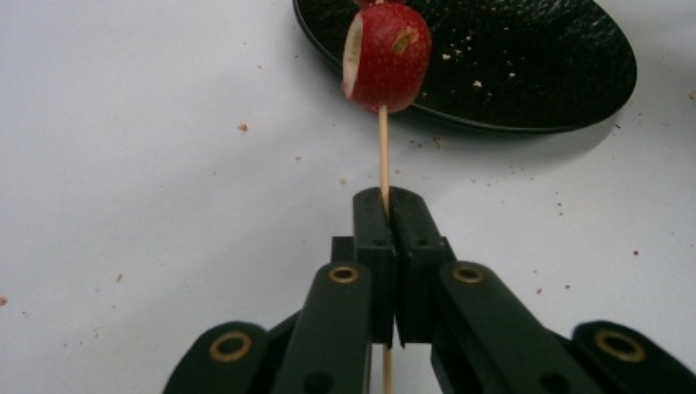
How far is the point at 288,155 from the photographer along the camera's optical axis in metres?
0.166

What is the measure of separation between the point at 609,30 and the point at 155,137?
0.277 metres

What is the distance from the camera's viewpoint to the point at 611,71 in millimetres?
204

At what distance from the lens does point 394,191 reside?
10.5 cm

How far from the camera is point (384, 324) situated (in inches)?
3.16

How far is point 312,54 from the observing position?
21.1 centimetres

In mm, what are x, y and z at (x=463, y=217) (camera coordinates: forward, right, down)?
(158, 51, 9)

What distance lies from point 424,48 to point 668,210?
0.550 ft

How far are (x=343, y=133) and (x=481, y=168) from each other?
70 mm

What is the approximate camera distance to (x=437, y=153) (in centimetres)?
17.8

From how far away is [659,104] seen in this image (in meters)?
0.225

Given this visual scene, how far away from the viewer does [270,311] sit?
126mm

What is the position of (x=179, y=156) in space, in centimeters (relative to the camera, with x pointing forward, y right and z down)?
(15.9, -7.5, -1.8)

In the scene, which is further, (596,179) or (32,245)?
(596,179)

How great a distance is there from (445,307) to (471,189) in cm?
11.1

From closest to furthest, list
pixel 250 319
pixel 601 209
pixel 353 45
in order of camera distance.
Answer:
pixel 353 45
pixel 250 319
pixel 601 209

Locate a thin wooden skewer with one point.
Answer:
[381, 148]

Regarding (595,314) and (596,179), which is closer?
(595,314)
